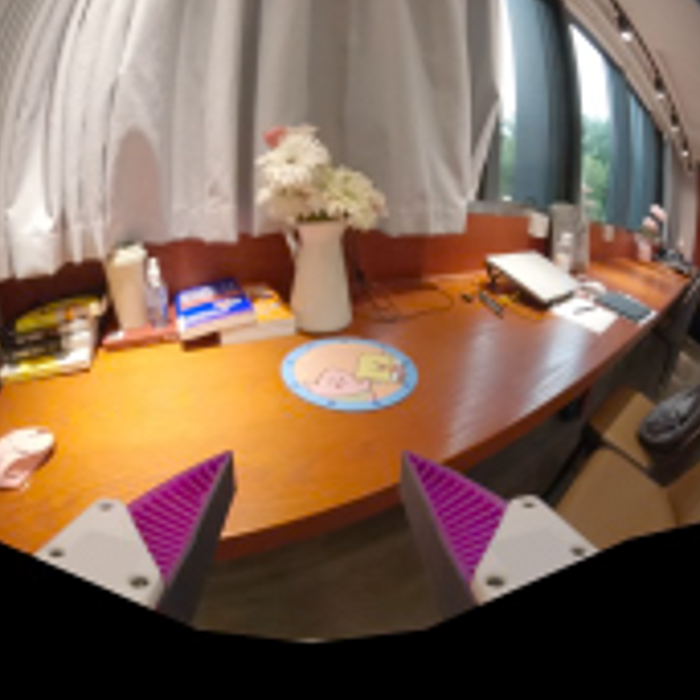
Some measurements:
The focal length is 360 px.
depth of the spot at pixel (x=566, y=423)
About 159.9 cm.

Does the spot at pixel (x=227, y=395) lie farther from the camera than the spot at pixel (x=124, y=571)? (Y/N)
Y.

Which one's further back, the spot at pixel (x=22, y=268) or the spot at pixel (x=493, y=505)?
The spot at pixel (x=22, y=268).

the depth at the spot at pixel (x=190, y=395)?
About 49.7 cm.

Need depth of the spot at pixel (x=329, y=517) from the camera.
About 35.9 cm.

